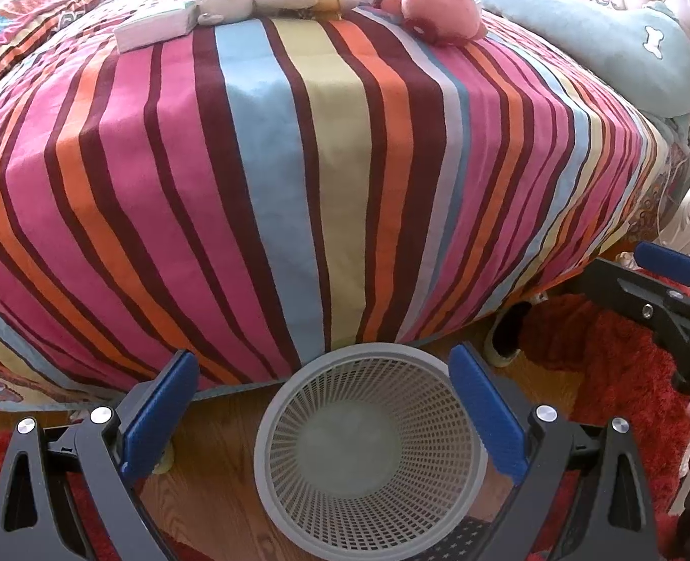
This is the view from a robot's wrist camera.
> Who's closer to the camera, point (119,68) or point (310,314)?
Point (119,68).
> Estimate how far from the lens point (556,100) is.
7 in.
> Need to know how much deeper point (559,264) is than point (266,364).
4 in.
> Quick check: how far is point (556,100) from point (471,53)?
3 in.
> For point (471,53) and point (515,432), whose distance to the camera is larger?
Point (471,53).
> What's the length of the vector from point (559,264) to point (515,432)?
18 in.
> what's the real distance point (119,68) to point (310,314)
9 in.
